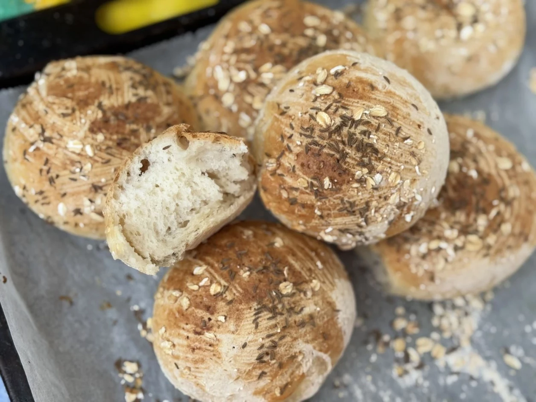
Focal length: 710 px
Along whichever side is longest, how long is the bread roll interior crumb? I make the bread roll interior crumb about 83mm.
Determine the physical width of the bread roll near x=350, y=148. Close to 97mm.
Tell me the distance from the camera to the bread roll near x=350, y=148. Estimated at 346mm.
